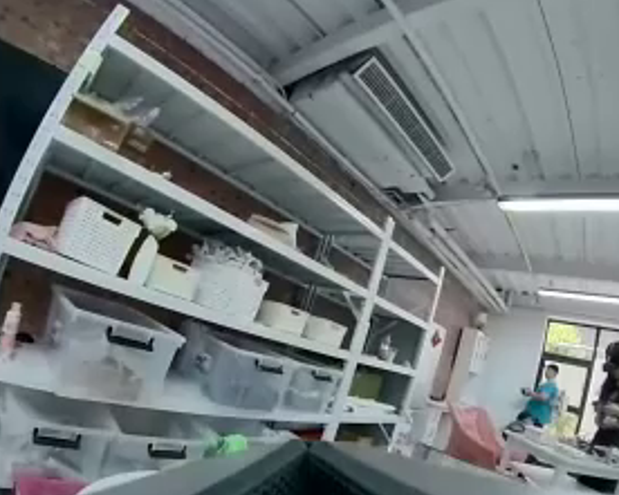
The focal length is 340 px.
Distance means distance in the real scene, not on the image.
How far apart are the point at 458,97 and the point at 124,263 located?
240.6 cm

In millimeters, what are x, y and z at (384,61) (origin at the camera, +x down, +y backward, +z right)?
(-1262, -2134, 508)

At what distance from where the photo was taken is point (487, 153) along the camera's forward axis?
275.4 centimetres

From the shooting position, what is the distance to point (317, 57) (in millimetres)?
2068

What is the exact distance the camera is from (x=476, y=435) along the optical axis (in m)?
2.594

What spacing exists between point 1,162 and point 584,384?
305.51 inches

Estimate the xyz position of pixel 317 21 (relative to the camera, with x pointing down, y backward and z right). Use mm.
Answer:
(-1502, -2036, 61)

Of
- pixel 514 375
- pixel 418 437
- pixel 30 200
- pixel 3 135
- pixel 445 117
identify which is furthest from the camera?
pixel 514 375

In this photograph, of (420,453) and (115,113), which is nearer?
(115,113)

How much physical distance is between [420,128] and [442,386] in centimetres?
437.0

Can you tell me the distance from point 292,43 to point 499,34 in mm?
1365

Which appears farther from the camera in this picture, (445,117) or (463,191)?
(463,191)

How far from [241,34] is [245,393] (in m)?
2.396

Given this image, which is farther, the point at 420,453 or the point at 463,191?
the point at 463,191

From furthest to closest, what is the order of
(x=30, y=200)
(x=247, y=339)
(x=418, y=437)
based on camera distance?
(x=418, y=437), (x=247, y=339), (x=30, y=200)

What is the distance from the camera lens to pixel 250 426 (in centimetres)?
182.0

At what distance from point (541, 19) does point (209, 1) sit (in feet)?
6.731

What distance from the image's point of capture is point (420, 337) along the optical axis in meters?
2.904

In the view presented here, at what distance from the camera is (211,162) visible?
2051 millimetres

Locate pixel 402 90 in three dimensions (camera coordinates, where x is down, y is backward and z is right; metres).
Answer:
(-1.059, -2.151, 0.624)

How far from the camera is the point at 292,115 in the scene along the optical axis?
2460mm

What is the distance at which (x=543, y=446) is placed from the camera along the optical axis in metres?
1.653

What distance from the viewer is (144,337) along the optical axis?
3.437 ft
